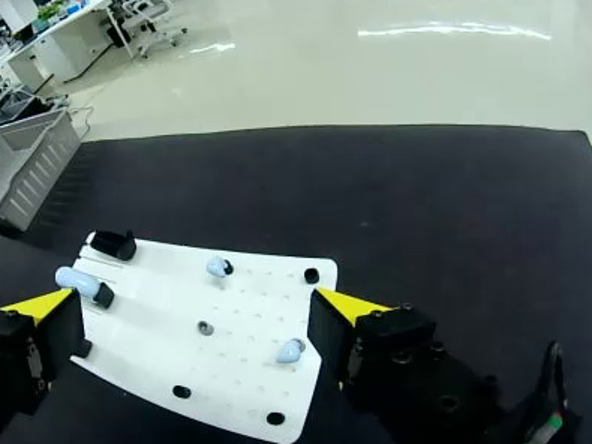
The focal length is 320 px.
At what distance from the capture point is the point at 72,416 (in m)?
0.21

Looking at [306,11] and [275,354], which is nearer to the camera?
[275,354]

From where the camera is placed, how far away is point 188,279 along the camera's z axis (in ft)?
0.95

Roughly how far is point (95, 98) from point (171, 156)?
278.4 centimetres

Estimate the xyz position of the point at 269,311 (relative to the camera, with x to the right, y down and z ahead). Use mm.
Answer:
(-20, 75, 262)

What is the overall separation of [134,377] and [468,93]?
176.4 centimetres

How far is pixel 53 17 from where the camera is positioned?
2.44 meters

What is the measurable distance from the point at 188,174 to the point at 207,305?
0.18 meters

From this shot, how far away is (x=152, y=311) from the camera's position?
273 millimetres

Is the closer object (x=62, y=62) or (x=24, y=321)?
(x=24, y=321)

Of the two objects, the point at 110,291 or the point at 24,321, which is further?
the point at 110,291

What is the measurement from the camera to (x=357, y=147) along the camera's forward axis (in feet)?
1.16

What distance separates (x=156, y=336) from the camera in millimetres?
257

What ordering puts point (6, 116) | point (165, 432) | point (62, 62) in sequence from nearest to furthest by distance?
point (165, 432) < point (6, 116) < point (62, 62)

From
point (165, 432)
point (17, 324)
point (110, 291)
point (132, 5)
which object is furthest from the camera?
point (132, 5)

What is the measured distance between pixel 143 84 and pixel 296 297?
2.64 metres

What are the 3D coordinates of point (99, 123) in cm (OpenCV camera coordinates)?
(-150.7, -76.2, 204.5)

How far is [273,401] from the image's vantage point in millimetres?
218

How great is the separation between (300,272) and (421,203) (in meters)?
0.14

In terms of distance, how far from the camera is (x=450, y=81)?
1.48m

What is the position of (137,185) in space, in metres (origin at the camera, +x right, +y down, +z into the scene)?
(-0.210, -0.047, 0.383)

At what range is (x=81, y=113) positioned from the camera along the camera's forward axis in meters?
2.25

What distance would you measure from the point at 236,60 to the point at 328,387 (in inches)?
92.59
